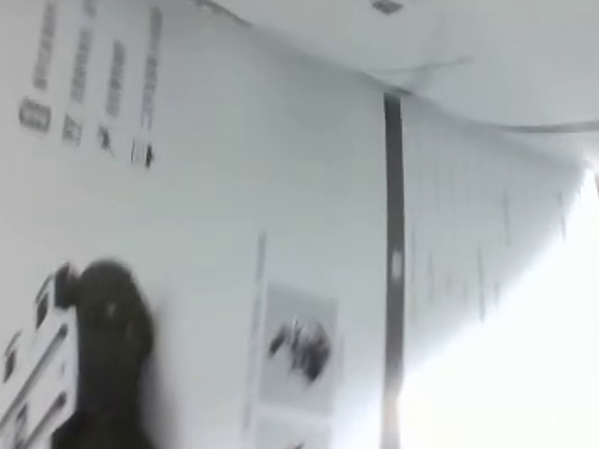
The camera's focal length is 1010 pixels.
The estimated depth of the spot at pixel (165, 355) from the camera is 27.7 cm.
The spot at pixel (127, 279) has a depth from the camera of 27.7 cm.
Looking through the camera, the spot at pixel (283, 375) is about 29.5 cm away.
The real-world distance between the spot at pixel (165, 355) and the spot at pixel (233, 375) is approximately 2.1 cm.
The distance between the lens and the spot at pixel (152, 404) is 27.1 cm.
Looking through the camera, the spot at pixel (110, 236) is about 27.8 cm away.
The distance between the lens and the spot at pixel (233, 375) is 28.6 cm.
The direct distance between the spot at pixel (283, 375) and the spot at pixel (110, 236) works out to 6.4 cm.
